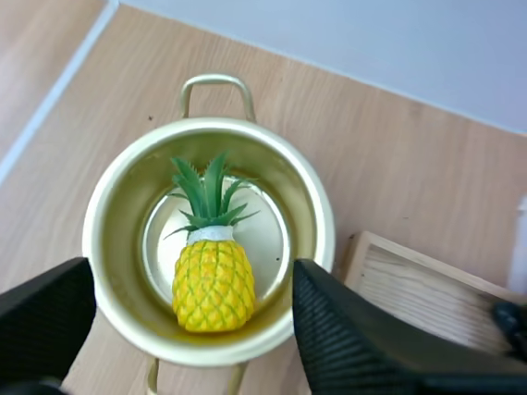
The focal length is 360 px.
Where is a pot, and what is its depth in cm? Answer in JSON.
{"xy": [131, 216], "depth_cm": 28.3}
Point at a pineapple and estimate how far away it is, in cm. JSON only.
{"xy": [214, 279], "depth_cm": 23.8}
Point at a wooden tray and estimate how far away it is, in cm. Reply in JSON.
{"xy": [429, 293], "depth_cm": 27.4}
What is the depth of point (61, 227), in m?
0.32
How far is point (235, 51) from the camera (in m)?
0.37
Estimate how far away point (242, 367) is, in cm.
27.0
